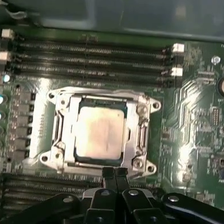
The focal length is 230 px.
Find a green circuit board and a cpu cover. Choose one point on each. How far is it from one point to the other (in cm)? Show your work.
Green circuit board: at (205, 116), depth ≈ 20.4 cm
Cpu cover: at (67, 132), depth ≈ 19.8 cm
Difference in the image plane ≈ 12.3 cm
Depth difference = 20.4 - 19.8 = 0.6 cm
Total distance = √(difference in the image plane² + depth difference²) = √(12.3² + 0.6²) = 12.3 cm
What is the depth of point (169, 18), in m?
0.17
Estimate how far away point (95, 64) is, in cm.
20.7
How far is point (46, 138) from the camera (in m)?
0.20
